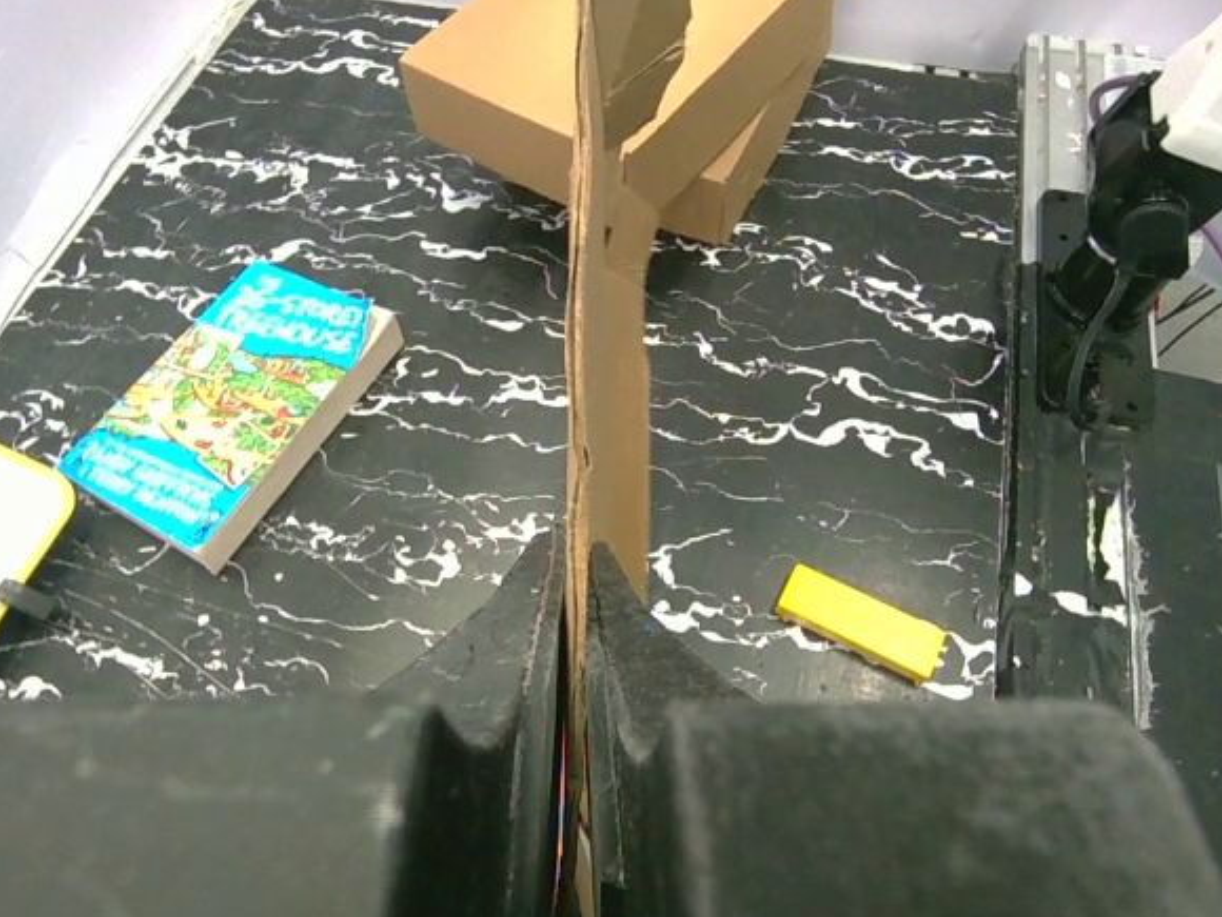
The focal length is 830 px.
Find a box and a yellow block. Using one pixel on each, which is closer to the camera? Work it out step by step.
Box: at (487, 76), depth: about 52.7 cm
Yellow block: at (816, 599), depth: about 46.1 cm
Depths: 46.1 < 52.7
Answer: yellow block
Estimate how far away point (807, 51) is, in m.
0.64
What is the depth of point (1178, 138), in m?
0.43
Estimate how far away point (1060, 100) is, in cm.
67.6
